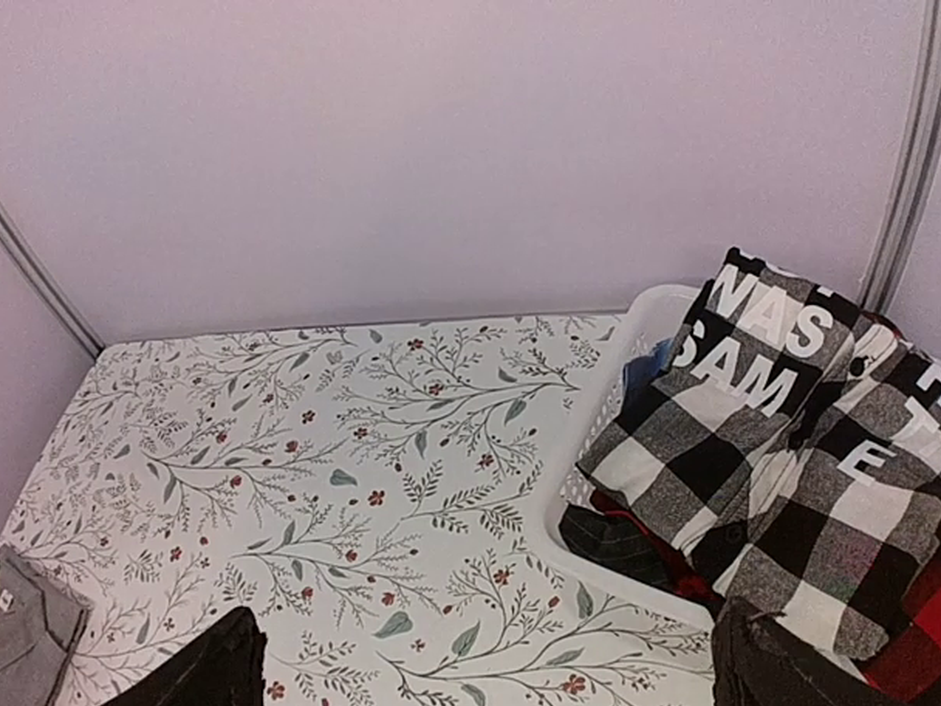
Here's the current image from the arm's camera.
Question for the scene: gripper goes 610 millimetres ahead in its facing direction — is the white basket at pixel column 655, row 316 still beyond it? Nope
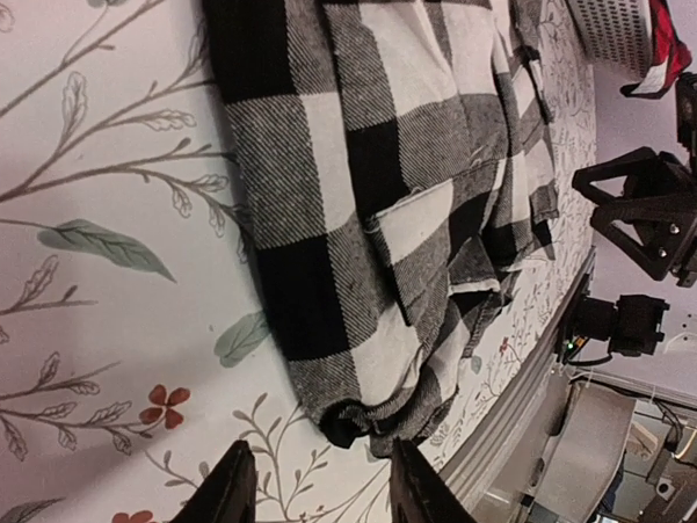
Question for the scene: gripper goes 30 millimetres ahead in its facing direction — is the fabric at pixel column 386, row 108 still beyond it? Yep
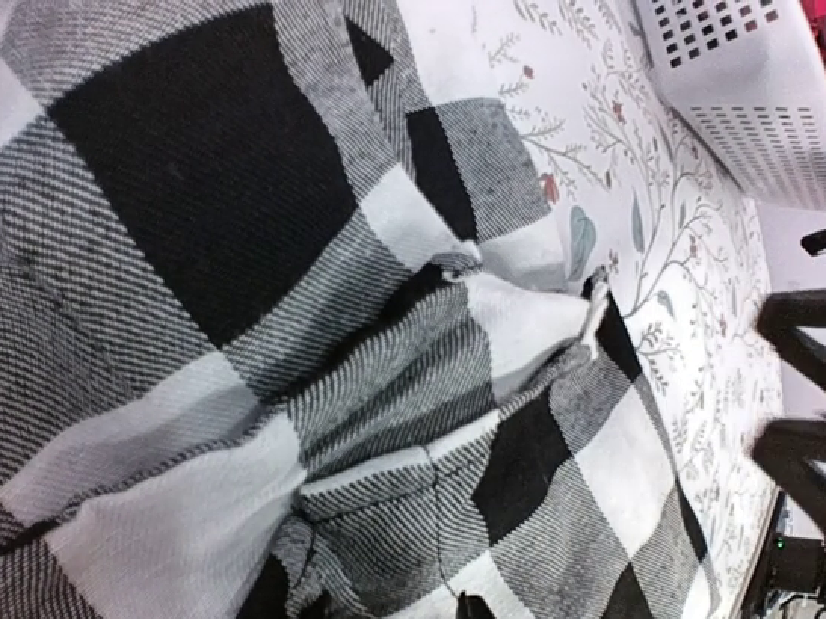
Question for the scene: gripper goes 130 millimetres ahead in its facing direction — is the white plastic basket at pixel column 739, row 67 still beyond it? Yep
